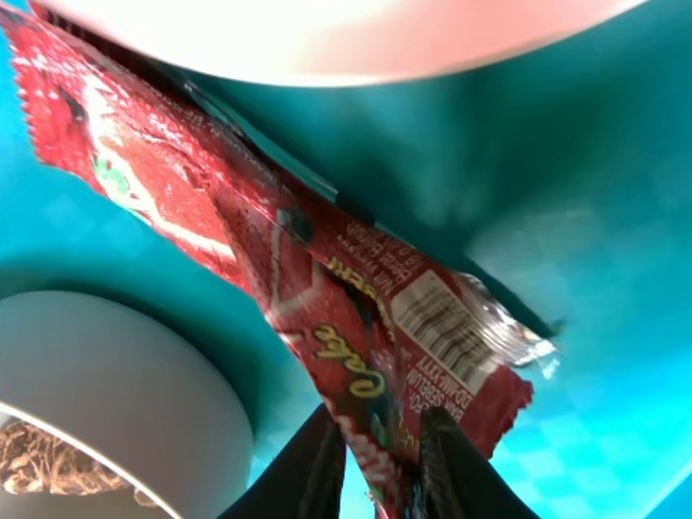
Q: how far is point [189, 224] from point [196, 175] in real life
In cm, please.
A: 1.1 cm
Q: Check whether the distance from the camera to point [196, 175] is below 20 cm.
A: yes
Q: Can you tell how far point [430, 353] is from the camera? In cm, please.
A: 10.0 cm
Q: is the camera less than 20 cm away from point [189, 224]
A: yes
